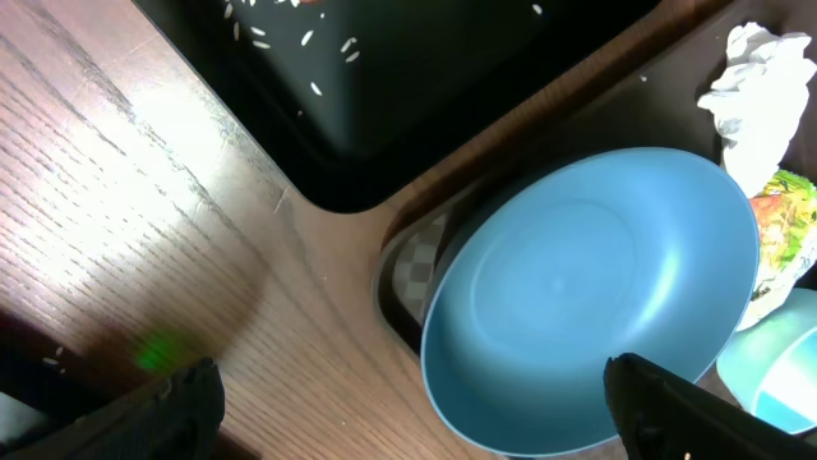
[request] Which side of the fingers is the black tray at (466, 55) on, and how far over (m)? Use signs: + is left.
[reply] -0.027
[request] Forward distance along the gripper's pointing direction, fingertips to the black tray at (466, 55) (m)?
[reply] 0.147
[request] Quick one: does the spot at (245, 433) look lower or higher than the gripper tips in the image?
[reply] lower
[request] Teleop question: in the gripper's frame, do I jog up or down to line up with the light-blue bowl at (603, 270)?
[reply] down
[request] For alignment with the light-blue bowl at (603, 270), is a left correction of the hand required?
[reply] no
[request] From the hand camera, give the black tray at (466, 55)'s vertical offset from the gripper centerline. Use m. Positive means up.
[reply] 0.061
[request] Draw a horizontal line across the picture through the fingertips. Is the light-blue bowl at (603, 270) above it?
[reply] yes
